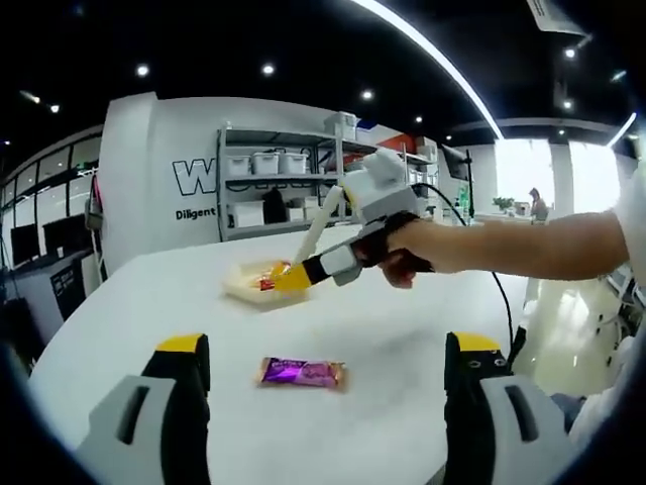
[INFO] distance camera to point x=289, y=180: 268 centimeters
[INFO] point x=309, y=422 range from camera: 13 centimeters
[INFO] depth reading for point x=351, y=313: 33 centimeters
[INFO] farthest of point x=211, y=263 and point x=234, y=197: Point x=234, y=197
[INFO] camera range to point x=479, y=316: 26 centimeters
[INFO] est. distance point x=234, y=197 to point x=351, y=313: 267 centimeters
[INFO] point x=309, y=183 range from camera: 312 centimeters
